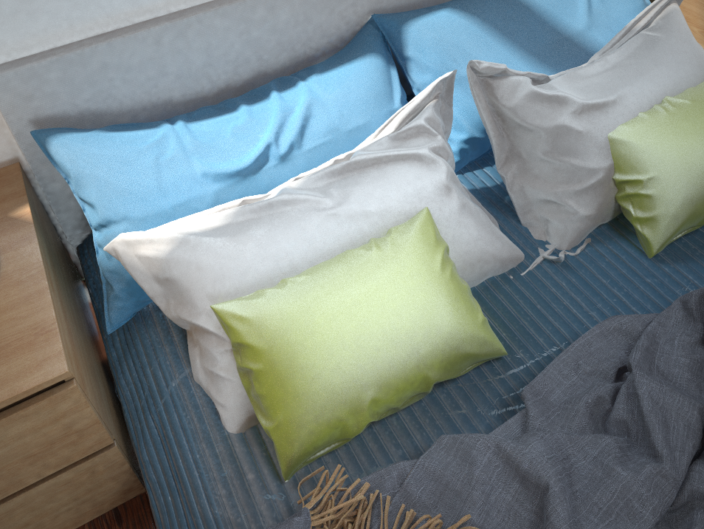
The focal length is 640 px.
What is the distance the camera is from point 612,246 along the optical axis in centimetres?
147

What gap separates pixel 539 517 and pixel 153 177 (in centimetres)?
93

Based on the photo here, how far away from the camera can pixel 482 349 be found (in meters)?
1.25

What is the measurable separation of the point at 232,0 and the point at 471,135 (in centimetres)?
67

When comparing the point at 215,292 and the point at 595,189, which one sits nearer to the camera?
the point at 215,292

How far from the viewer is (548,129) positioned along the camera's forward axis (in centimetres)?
141

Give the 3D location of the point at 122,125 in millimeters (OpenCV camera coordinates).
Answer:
(-515, -309, 1405)

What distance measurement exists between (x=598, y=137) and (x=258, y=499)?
1.00 m

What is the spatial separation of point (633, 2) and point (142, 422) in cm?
166

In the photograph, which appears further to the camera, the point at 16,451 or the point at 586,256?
the point at 586,256

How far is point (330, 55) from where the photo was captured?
1.64 m

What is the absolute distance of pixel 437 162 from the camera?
1.35 metres

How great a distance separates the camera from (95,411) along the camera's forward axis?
3.98 ft

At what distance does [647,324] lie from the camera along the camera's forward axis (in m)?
1.22

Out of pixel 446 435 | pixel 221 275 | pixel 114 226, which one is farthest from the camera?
pixel 114 226

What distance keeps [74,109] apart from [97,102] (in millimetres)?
53

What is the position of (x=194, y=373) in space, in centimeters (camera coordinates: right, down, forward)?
(-31, 21, 131)

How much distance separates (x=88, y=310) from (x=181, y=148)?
21.9 inches

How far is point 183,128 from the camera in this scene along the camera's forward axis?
139 centimetres

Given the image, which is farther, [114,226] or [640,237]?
[640,237]

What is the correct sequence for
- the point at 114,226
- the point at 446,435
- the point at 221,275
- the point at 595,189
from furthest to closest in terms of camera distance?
the point at 595,189
the point at 114,226
the point at 221,275
the point at 446,435

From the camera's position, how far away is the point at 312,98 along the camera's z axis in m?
1.45

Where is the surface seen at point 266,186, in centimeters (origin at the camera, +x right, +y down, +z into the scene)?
(-19, -17, 140)
